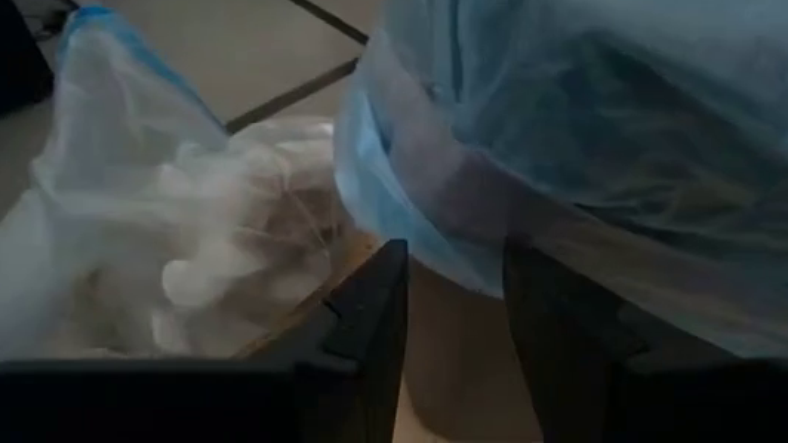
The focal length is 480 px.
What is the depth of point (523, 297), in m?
0.092
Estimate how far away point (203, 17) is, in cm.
209.3
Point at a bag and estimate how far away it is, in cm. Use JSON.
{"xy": [125, 267], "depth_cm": 27.0}
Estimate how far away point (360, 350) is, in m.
0.061
